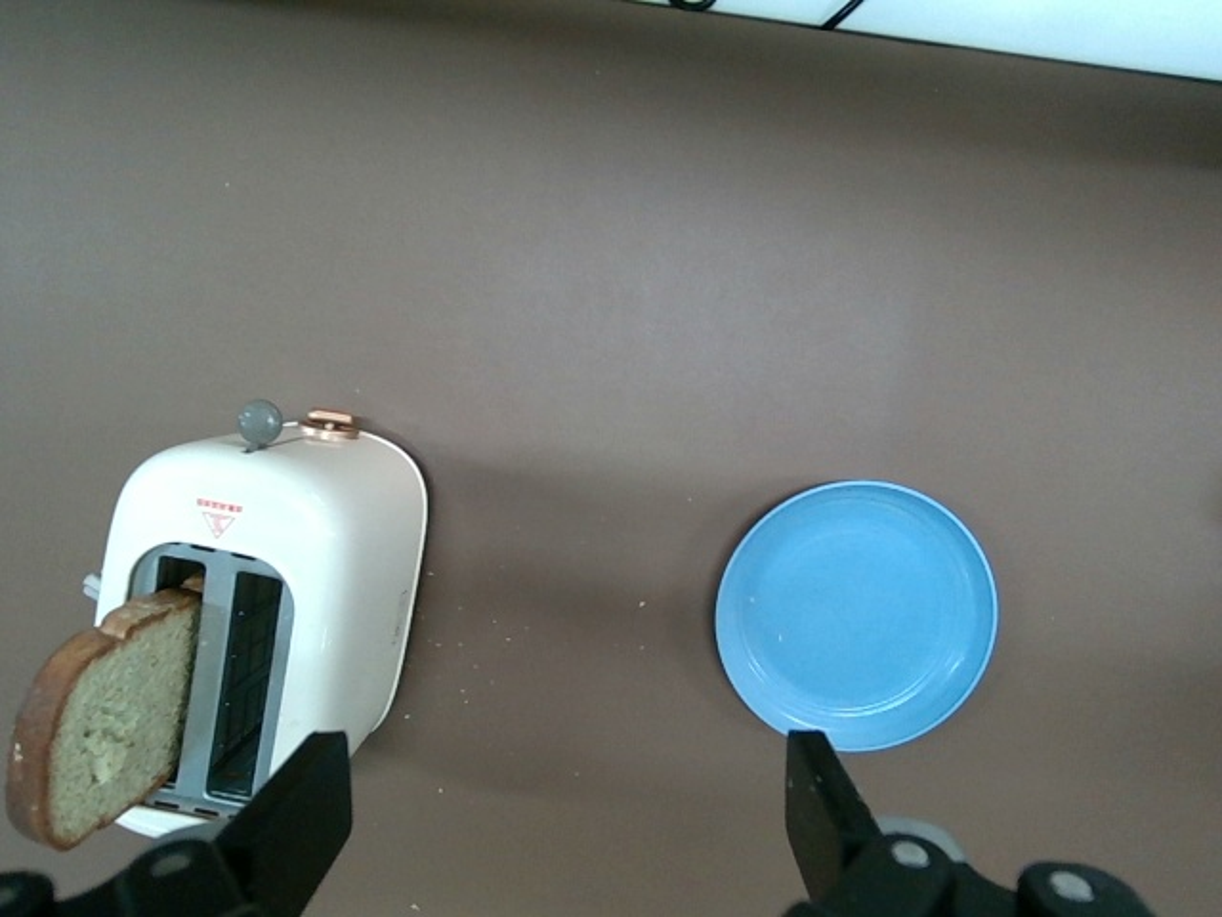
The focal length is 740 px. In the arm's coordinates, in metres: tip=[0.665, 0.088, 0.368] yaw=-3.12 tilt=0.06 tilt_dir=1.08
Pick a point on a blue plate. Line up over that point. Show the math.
Blue plate: pixel (860, 593)
Going straight down, the gripper lands at: (618, 479)
Offset right in the picture ≈ 0.174 m
Offset up in the picture ≈ -0.085 m
Picture right, in the arm's axes = (cos(yaw), sin(yaw)) = (cos(-3.12), sin(-3.12)) = (-1.000, -0.022)
Picture up, in the arm's axes = (-sin(yaw), cos(yaw)) = (0.022, -1.000)
Move = offset right · picture right + offset up · picture up = 0.174 · (-1.000, -0.022) + (-0.085) · (0.022, -1.000) = (-0.176, 0.081) m
New position = tip + move = (0.665, 0.088) + (-0.176, 0.081) = (0.489, 0.169) m
Distance to move = √((-0.176)² + 0.081²) = 0.194 m
Lined up before the move (within 0.02 m)? 0.194 ≥ 0.02, so no
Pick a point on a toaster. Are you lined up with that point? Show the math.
Toaster: pixel (298, 516)
Going straight down, the gripper lands at: (618, 479)
Offset right in the picture ≈ -0.159 m
Offset up in the picture ≈ 0.008 m (measured in the arm's xy plane; from this camera angle, the point appears below the landing spot)
Picture right, in the arm's axes = (cos(yaw), sin(yaw)) = (cos(-3.12), sin(-3.12)) = (-1.000, -0.022)
Picture up, in the arm's axes = (-sin(yaw), cos(yaw)) = (0.022, -1.000)
Move = offset right · picture right + offset up · picture up = -0.159 · (-1.000, -0.022) + 0.008 · (0.022, -1.000) = (0.159, -0.005) m
New position = tip + move = (0.665, 0.088) + (0.159, -0.005) = (0.824, 0.083) m
Distance to move = √(0.159² + (-0.005)²) = 0.159 m
Lined up (within 0.02 m)? 0.159 ≥ 0.02, so no
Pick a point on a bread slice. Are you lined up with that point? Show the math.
Bread slice: pixel (104, 711)
Going straight down, the gripper lands at: (618, 479)
Offset right in the picture ≈ -0.235 m
Offset up in the picture ≈ -0.072 m
Picture right, in the arm's axes = (cos(yaw), sin(yaw)) = (cos(-3.12), sin(-3.12)) = (-1.000, -0.022)
Picture up, in the arm's axes = (-sin(yaw), cos(yaw)) = (0.022, -1.000)
Move = offset right · picture right + offset up · picture up = -0.235 · (-1.000, -0.022) + (-0.072) · (0.022, -1.000) = (0.233, 0.077) m
New position = tip + move = (0.665, 0.088) + (0.233, 0.077) = (0.898, 0.165) m
Distance to move = √(0.233² + 0.077²) = 0.245 m
Lined up (within 0.02 m)? 0.245 ≥ 0.02, so no
